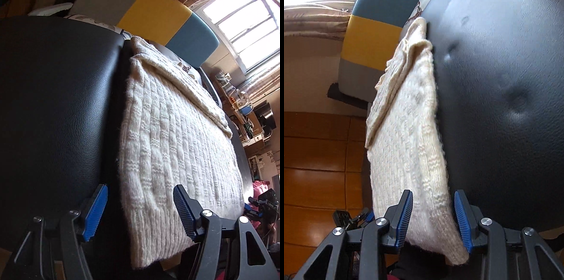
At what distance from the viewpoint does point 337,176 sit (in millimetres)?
1278

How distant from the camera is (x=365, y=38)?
2.642 ft

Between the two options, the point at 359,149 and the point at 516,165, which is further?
the point at 359,149

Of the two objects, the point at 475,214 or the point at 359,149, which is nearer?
the point at 475,214

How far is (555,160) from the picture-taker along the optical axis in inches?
2.27

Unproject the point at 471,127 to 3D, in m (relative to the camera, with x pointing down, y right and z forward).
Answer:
(-0.012, 0.042, 0.127)

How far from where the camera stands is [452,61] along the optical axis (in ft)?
0.531

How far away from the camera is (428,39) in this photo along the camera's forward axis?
0.794 feet

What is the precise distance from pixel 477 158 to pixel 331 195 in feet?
4.902

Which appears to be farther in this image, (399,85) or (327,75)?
(327,75)

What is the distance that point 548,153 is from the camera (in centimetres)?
6.3

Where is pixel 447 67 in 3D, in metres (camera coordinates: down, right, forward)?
(-0.094, 0.028, 0.171)

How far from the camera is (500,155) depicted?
95 millimetres

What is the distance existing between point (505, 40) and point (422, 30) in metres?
0.232

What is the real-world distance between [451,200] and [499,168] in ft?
0.216

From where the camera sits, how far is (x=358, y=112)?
1.723 m

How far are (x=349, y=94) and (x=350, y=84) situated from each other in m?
0.127

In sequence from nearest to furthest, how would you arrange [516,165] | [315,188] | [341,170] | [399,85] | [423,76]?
[516,165] → [423,76] → [399,85] → [315,188] → [341,170]

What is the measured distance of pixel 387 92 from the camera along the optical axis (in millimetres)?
349

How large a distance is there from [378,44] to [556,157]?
1.132 m

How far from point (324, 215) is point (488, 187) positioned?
149.6 centimetres

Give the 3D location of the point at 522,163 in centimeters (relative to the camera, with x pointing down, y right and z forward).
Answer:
(1.4, 6.3, 7.8)

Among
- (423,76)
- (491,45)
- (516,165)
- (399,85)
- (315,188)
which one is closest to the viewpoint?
(516,165)
